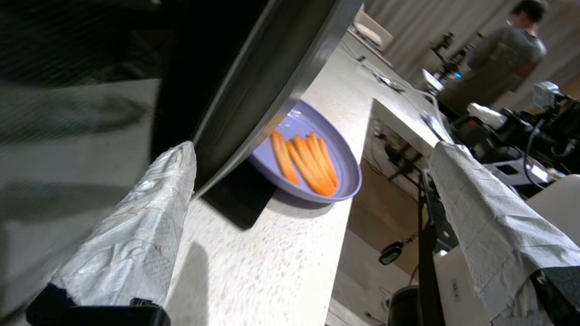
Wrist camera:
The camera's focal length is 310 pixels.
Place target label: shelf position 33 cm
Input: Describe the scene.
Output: A purple plate holding orange, stick-shaped pieces sits on a pale speckled surface beside a dark, metal-edged object. Two gripper fingers wrapped in whitish material reach in from the left and right. In the background, a person stands near some equipment and pale curtains.
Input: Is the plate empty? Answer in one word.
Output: No
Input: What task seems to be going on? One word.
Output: Cooking
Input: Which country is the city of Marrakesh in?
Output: Morocco
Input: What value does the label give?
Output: The label gives a shelf position of 33 cm.
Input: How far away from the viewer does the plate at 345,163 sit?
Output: 44.2 cm.
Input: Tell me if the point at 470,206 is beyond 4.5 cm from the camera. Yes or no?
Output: Yes.
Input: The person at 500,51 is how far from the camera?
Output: 185.0 cm.
